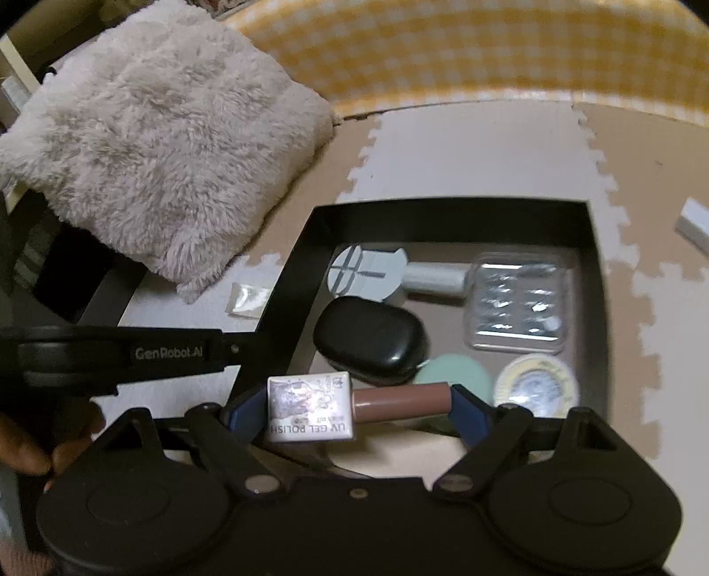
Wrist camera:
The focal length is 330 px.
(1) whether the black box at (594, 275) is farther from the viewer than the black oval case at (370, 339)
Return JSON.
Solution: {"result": false}
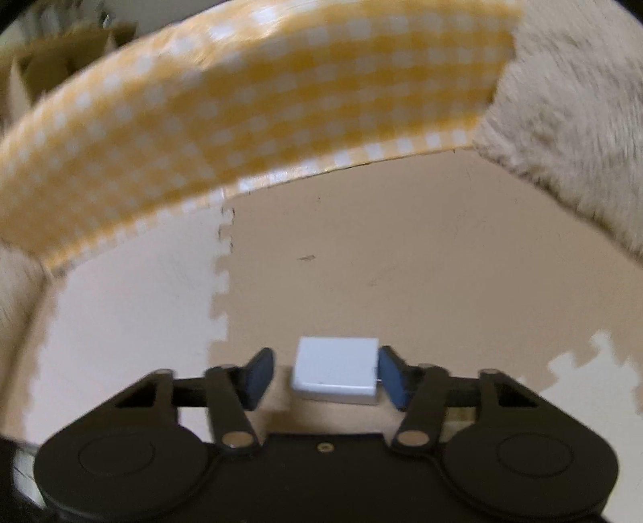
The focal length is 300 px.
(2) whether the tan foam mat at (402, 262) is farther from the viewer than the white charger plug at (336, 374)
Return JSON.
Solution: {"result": true}
